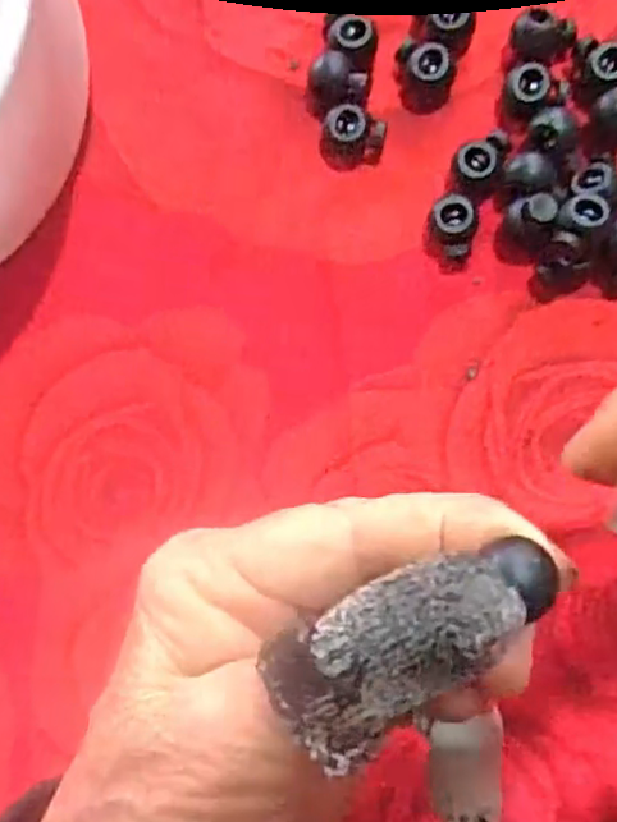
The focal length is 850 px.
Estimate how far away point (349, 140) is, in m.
0.262
